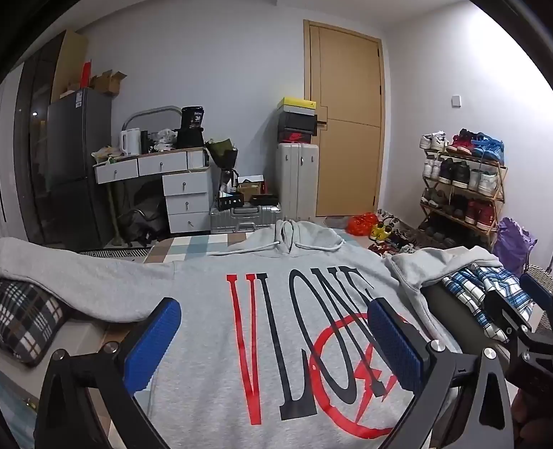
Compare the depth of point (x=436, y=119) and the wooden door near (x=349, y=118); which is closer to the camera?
point (x=436, y=119)

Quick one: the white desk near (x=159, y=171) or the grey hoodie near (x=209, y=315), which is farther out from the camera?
white desk

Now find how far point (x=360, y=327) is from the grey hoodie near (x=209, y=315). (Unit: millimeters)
246

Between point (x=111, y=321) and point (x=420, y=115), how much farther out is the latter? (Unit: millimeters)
1086

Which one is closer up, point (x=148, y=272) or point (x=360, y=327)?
point (x=360, y=327)

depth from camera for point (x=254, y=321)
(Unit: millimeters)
317

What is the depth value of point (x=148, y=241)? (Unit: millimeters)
1382

